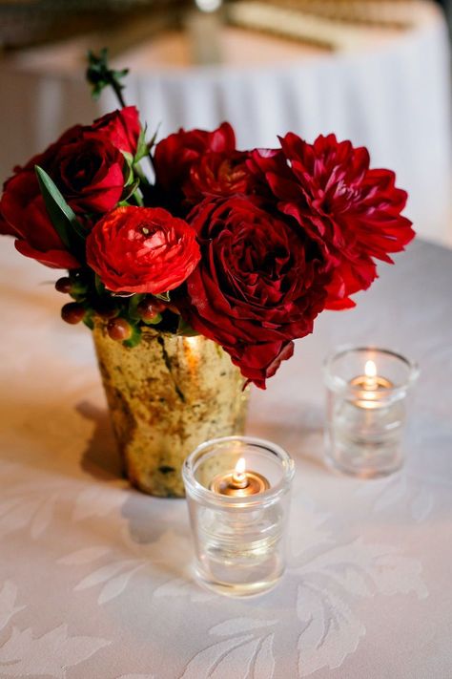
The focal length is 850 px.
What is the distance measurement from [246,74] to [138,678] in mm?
1425

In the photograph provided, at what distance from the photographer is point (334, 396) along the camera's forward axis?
0.69m

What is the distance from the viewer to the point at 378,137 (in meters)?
2.01

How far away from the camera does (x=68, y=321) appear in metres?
0.57

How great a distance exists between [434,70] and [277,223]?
1.75 meters

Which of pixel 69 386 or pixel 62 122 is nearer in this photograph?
pixel 69 386

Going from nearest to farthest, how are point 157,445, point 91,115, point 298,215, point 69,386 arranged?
point 298,215
point 157,445
point 69,386
point 91,115

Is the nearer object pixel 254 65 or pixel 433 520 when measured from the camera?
pixel 433 520

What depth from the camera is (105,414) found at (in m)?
0.76

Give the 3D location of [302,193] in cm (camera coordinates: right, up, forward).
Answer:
(5, 9, 55)

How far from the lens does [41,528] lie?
0.62 metres

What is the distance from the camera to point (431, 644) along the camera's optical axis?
0.52 metres

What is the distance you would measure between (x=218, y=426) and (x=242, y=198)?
0.18m

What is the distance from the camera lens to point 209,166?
591mm

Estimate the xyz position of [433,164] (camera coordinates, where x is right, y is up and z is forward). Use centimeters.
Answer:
(55, 46, 223)

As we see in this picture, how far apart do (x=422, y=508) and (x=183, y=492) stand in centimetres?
18

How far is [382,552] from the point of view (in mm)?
597

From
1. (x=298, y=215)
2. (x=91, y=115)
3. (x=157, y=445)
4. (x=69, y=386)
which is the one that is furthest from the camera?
(x=91, y=115)

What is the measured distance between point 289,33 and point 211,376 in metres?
1.51

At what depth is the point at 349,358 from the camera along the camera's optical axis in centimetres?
73

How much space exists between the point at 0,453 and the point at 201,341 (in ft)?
0.74

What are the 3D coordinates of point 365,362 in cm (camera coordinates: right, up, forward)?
(12, -2, 72)

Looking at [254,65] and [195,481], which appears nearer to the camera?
[195,481]
